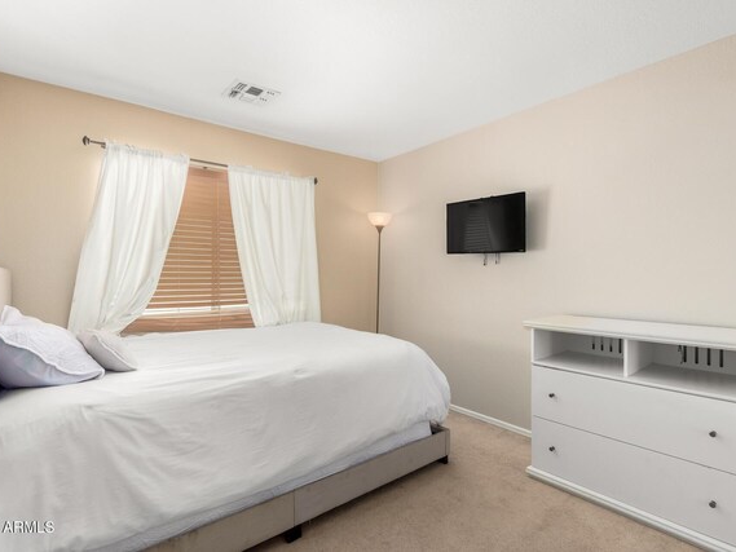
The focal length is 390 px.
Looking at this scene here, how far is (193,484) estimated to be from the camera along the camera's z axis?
1.60 meters

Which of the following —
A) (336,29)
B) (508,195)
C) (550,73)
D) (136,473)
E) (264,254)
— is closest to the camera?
(136,473)

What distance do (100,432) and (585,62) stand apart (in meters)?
3.07

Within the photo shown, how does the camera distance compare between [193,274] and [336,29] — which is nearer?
[336,29]

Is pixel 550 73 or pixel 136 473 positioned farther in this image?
pixel 550 73

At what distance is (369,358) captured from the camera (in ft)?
7.49

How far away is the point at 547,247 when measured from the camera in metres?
2.89

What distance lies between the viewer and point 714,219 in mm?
2129

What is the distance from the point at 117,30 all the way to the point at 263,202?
163cm

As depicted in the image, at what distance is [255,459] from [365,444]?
61 cm

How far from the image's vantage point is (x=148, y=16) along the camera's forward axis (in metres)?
1.99

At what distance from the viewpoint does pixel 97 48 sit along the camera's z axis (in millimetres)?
2289

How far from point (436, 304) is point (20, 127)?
338 cm

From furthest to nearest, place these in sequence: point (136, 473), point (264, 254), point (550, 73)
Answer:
point (264, 254) → point (550, 73) → point (136, 473)

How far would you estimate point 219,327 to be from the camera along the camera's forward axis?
3436 mm

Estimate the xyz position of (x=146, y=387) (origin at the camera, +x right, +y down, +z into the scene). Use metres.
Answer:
(-0.93, 0.47, 1.68)

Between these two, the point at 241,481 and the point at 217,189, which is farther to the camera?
the point at 217,189

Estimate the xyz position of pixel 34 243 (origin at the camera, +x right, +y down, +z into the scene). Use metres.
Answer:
(-2.23, -0.22, 2.68)

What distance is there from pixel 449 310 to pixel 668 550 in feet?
7.18

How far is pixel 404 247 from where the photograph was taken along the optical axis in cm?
413

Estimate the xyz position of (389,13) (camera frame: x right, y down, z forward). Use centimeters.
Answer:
(11, -129, 193)

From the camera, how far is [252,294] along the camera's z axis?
11.5 ft

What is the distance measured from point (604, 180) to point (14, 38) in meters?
3.59
